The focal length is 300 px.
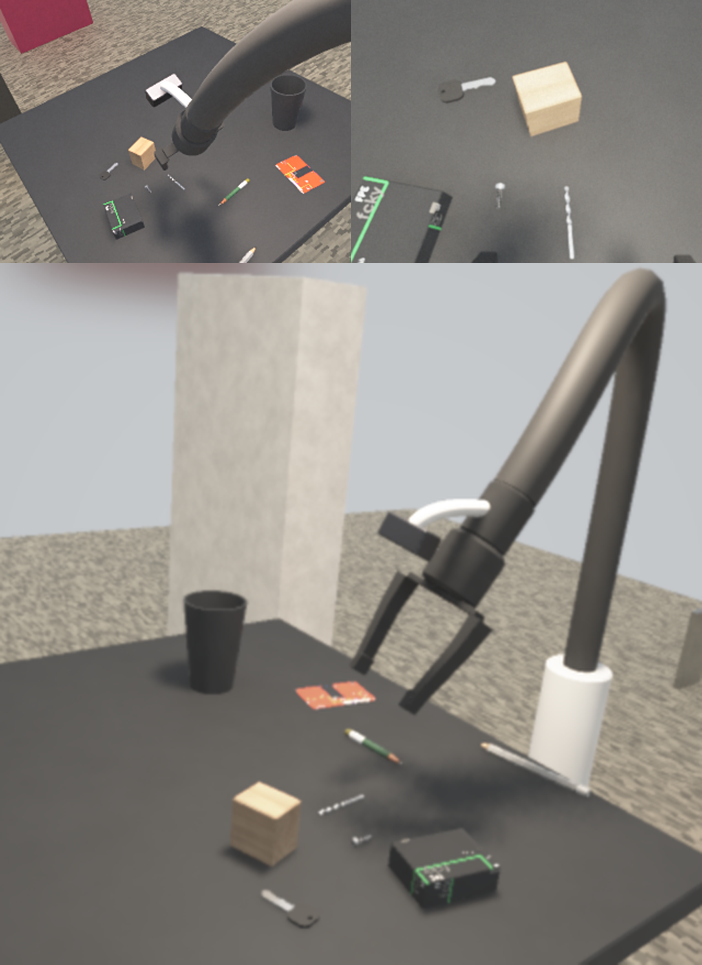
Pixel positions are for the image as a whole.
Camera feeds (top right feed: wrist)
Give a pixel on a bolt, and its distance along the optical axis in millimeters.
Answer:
(499, 195), 249 millimeters

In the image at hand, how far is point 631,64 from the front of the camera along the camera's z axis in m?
0.292

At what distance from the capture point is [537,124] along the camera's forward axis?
0.834 ft

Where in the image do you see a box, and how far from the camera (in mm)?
[384,240], 227 mm

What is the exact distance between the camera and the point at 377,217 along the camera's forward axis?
9.22 inches

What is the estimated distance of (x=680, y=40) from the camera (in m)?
0.299

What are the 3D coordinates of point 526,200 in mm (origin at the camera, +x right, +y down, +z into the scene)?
(2, 57, 250)

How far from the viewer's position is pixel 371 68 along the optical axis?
1.044 feet

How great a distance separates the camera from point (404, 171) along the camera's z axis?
27.2 centimetres

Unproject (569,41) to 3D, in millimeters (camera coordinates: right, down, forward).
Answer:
(47, -95, 311)

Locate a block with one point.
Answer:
(548,97)

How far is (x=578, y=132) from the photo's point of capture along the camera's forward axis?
0.269 m

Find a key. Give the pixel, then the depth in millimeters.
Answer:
(458, 88), 296 millimeters

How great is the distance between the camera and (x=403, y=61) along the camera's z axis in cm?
31.8
